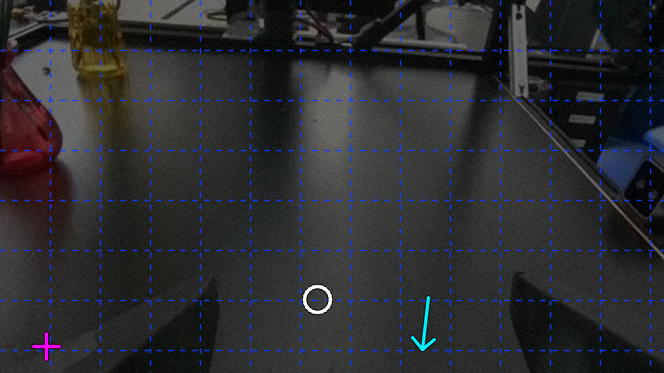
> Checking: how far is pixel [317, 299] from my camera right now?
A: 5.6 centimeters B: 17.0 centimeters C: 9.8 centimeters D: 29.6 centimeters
D
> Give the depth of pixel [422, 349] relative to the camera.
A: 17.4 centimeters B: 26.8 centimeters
B
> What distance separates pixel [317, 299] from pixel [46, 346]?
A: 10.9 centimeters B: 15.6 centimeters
B
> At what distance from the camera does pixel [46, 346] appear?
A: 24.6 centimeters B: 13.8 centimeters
A
